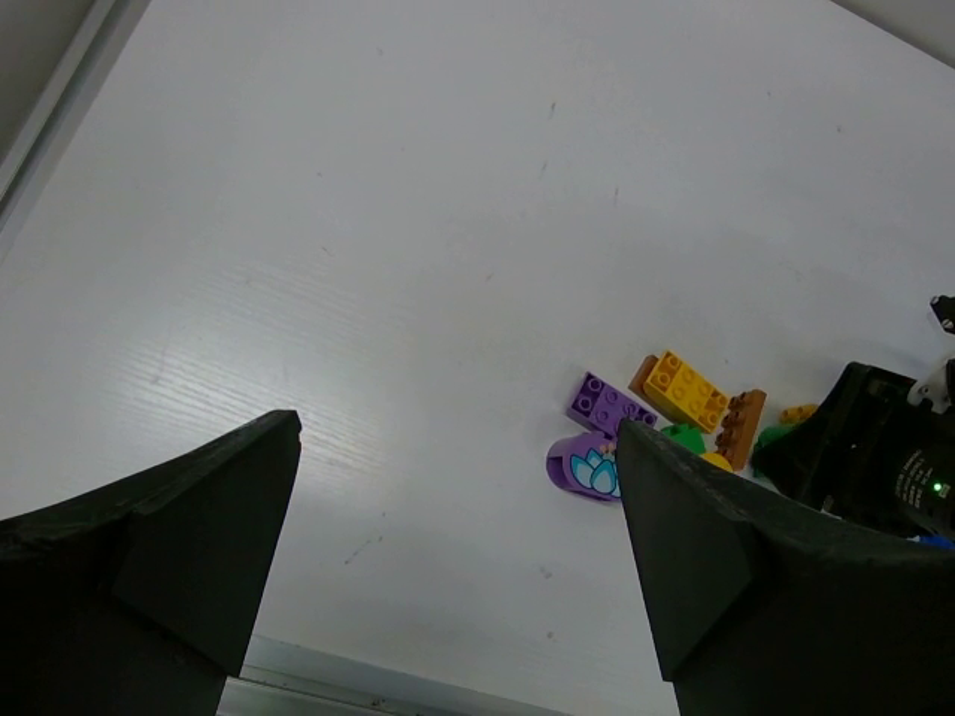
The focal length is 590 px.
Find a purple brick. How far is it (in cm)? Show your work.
Pixel: (599, 406)
Opposite edges: (600, 432), (623, 394)
Span in pixels = sqrt((623 - 600)^2 + (432 - 394)^2) = 44 px
True span ≈ 3.3 cm
Distance = focal length * true span / span in pixels = 590 * 3.3 / 44 = 44.2 cm
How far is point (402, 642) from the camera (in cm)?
36.8
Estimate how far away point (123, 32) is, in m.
0.398
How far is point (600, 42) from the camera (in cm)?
49.6
